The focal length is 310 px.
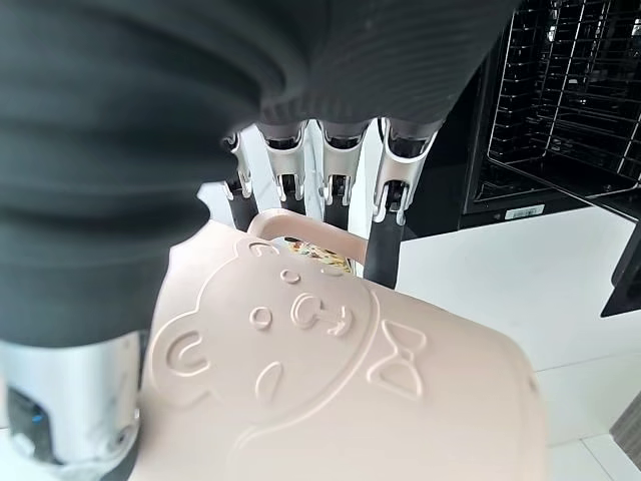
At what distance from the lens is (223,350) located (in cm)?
8.6

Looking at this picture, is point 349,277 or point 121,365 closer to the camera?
point 121,365

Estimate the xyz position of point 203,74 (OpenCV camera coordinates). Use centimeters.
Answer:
(-1.5, -2.7, 4.6)

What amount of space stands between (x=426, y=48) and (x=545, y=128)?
52.7 cm

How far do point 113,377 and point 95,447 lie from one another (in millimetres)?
15

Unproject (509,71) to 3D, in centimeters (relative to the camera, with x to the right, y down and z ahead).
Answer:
(26.7, -24.2, 40.7)

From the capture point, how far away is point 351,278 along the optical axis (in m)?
0.107

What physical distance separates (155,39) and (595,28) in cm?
58.5

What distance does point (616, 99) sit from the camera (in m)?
0.414

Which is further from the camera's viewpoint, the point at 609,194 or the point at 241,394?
the point at 609,194

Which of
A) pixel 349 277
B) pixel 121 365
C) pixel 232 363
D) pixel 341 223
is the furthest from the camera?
pixel 341 223

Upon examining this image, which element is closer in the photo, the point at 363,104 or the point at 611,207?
the point at 363,104

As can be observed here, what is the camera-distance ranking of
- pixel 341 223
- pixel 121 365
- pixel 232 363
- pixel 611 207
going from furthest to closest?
pixel 611 207 → pixel 341 223 → pixel 232 363 → pixel 121 365

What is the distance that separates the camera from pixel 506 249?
1.731 ft

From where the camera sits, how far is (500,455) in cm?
8.0

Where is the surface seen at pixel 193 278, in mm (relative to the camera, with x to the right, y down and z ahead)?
(-35, 7, 99)

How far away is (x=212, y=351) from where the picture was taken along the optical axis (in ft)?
0.283

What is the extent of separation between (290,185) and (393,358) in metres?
0.094

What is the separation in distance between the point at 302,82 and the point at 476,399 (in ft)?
0.312

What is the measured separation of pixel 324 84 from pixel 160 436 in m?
0.089

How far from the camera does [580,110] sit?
1.419 feet

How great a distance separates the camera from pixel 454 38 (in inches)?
2.40

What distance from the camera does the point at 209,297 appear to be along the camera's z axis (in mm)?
96
